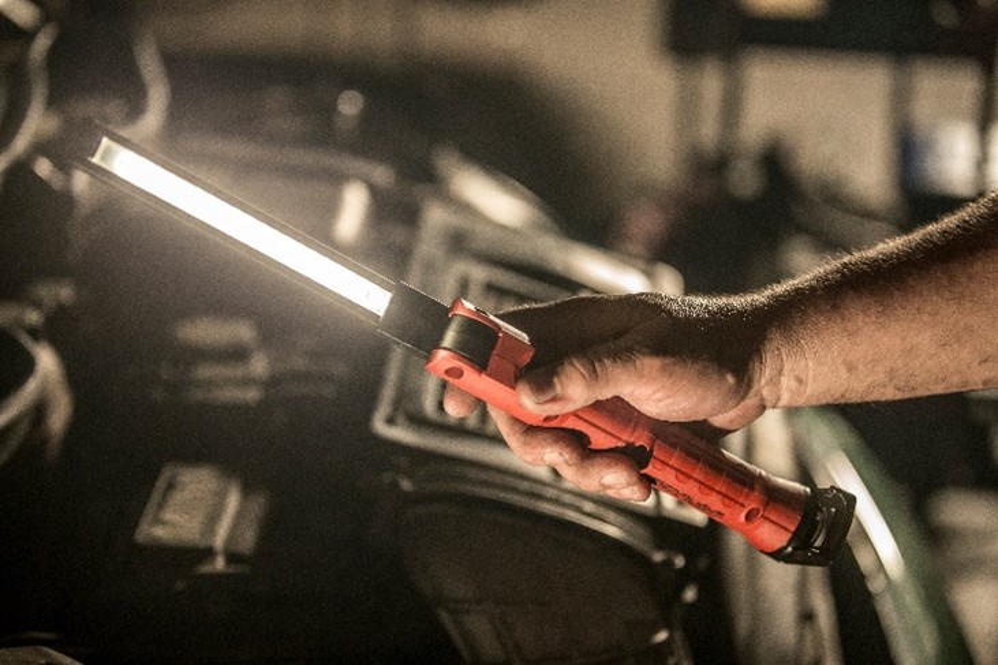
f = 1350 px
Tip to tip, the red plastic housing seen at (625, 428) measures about 158 mm.
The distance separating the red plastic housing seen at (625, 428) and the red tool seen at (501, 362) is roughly 61 mm.
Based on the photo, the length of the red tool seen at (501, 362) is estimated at 313 mm.
